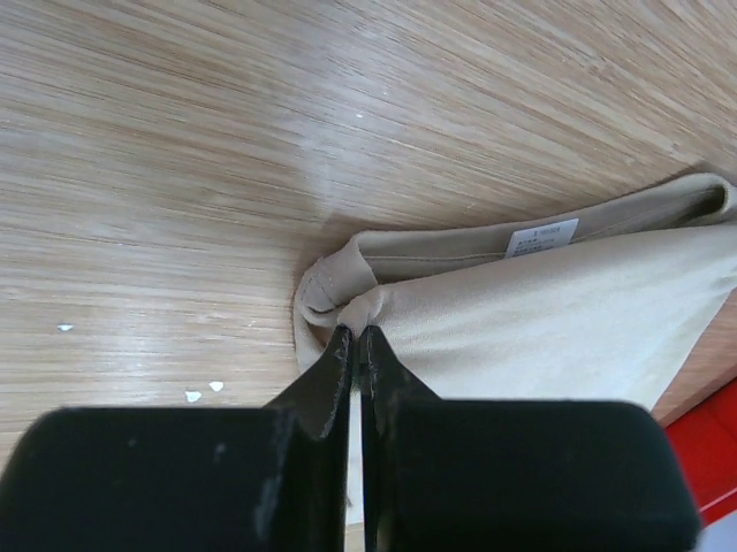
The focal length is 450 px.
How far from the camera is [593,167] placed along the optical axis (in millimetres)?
177

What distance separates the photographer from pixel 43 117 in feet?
0.34

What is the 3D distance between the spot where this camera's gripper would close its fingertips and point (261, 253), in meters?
0.04

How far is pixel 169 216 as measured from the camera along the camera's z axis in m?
0.13

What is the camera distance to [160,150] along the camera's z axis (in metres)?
0.12

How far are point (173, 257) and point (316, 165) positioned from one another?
0.05 metres

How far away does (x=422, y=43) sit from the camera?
122mm

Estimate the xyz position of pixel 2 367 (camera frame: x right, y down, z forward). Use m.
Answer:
(-0.118, 0.029, 0.144)

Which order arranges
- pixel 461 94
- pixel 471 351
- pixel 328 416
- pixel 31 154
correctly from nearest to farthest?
pixel 328 416 < pixel 31 154 < pixel 461 94 < pixel 471 351

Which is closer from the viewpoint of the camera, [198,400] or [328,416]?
[328,416]

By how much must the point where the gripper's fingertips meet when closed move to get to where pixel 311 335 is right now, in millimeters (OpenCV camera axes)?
(-19, 4, 25)

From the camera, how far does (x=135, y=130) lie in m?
0.11

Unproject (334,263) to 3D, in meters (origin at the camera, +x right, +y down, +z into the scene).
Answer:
(-0.012, -0.005, 0.158)

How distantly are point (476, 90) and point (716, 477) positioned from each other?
51.1 centimetres

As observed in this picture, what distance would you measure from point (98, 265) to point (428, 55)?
11.3cm

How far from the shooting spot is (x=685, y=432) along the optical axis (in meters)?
0.48

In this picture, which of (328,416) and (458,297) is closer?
(328,416)

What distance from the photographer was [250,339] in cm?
17.6

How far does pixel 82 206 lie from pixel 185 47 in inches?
2.00

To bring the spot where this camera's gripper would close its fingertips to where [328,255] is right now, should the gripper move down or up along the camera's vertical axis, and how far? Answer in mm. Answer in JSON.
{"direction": "up", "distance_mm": 26}

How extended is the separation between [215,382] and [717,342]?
395mm

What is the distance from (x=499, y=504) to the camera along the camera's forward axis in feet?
0.10

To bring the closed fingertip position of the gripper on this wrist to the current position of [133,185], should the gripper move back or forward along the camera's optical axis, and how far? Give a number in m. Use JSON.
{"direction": "back", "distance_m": 0.029}

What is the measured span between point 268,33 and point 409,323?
0.10m

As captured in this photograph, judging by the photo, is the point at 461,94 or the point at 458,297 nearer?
the point at 461,94

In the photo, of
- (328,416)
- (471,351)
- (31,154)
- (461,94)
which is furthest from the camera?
(471,351)

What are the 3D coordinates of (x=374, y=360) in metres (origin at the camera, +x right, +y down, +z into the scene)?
(0.001, 0.020, 0.110)
